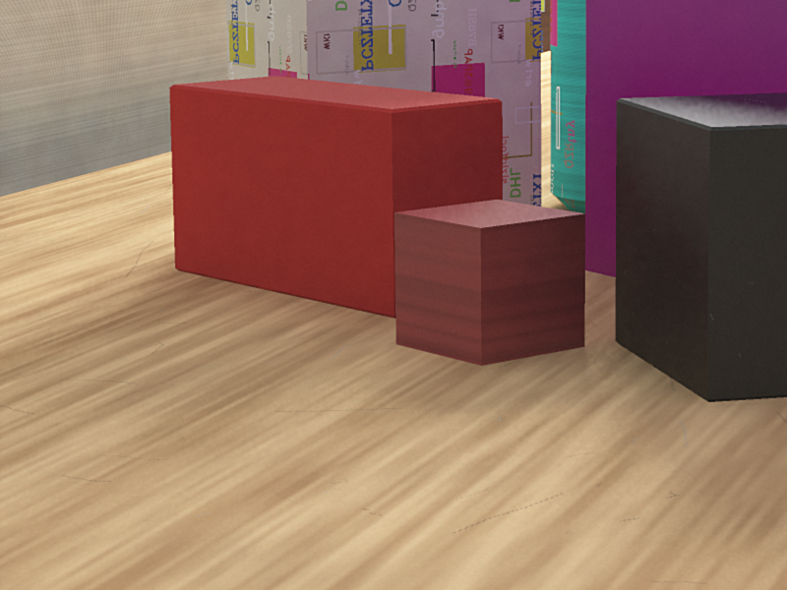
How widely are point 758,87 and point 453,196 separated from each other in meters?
0.094

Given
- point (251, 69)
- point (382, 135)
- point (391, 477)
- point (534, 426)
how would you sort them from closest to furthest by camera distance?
1. point (391, 477)
2. point (534, 426)
3. point (382, 135)
4. point (251, 69)

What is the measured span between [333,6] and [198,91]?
2.76 inches

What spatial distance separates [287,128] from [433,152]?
0.052 meters

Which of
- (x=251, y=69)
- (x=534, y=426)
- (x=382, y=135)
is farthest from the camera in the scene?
(x=251, y=69)

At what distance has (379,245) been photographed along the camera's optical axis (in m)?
0.672

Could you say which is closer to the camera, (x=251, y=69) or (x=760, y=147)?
(x=760, y=147)

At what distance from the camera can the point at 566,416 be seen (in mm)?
551

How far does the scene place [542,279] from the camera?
2.023ft

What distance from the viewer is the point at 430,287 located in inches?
24.45

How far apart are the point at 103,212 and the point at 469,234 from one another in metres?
0.311

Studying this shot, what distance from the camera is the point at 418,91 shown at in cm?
71.0

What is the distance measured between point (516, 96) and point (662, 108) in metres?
0.230

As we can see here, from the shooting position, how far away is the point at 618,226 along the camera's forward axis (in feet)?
2.050

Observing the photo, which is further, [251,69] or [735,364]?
[251,69]

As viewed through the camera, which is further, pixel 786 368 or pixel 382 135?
pixel 382 135

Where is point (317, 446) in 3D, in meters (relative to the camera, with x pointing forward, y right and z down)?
(0.526, -0.017, 0.034)

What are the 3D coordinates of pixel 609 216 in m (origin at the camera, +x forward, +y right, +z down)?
(0.733, 0.068, -0.025)

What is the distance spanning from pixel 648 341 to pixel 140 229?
0.952 ft

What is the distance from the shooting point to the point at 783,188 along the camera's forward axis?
557 mm

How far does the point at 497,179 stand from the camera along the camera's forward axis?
0.690m

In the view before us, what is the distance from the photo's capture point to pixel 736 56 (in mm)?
674

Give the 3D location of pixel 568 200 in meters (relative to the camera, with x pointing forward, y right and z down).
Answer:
(0.866, 0.065, -0.036)
